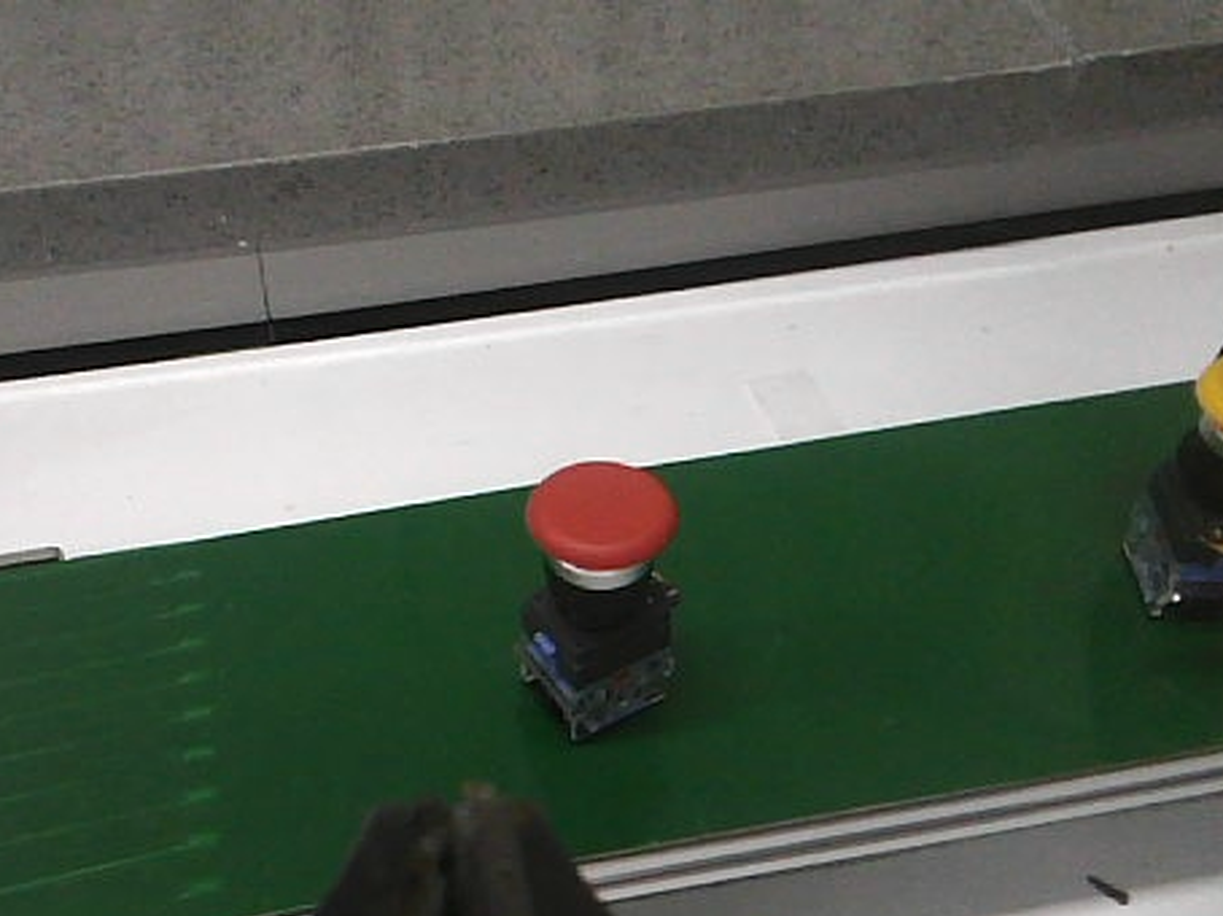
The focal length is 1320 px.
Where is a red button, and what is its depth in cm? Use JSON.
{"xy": [599, 513], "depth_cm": 33.3}
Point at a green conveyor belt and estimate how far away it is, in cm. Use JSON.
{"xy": [133, 747], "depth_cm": 38.5}
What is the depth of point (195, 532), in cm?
54.6
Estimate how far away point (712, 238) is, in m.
0.633
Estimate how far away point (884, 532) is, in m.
0.429
